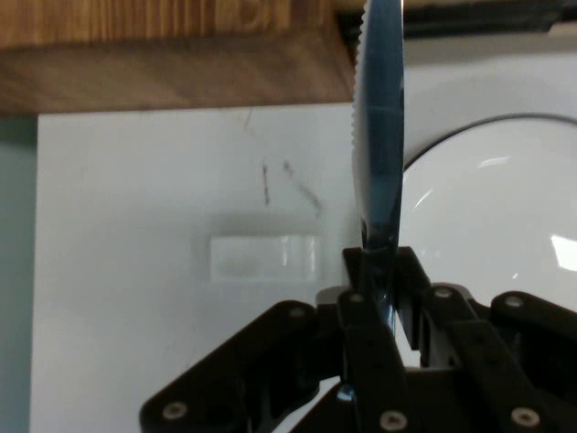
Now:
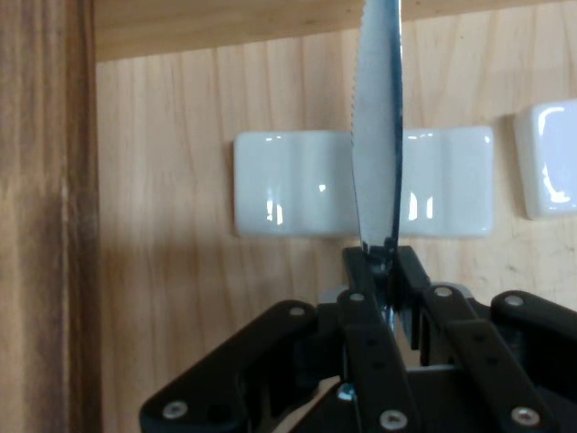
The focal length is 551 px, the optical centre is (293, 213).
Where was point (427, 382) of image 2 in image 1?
on the gripper
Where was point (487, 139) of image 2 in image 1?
out of view
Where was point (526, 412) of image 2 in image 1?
on the gripper
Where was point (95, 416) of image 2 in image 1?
out of view
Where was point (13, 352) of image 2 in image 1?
out of view
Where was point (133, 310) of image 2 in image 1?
out of view
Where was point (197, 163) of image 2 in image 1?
out of view
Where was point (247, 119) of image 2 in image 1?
out of view
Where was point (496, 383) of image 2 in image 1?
on the gripper
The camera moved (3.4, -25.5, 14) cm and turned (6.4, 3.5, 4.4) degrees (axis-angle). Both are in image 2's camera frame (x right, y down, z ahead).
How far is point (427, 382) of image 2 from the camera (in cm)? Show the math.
Same point in image 1: it moves with the camera, so can't triangulate
Estimated depth: about 11.2 cm
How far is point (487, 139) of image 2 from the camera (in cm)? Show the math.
Same point in image 1: out of view, so can't triangulate
Estimated depth: about 21.4 cm
